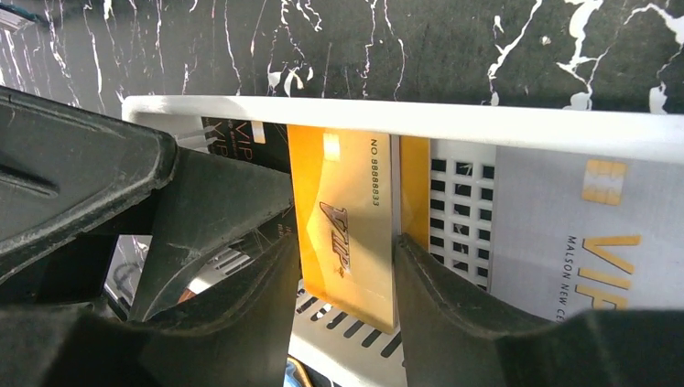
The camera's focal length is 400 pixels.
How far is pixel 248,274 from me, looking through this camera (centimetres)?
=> 10 centimetres
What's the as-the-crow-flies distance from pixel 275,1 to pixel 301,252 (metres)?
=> 0.11 metres
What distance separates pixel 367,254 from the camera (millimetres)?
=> 156 millimetres
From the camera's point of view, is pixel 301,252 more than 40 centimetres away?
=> nope
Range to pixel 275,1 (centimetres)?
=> 17 centimetres
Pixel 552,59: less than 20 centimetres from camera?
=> yep
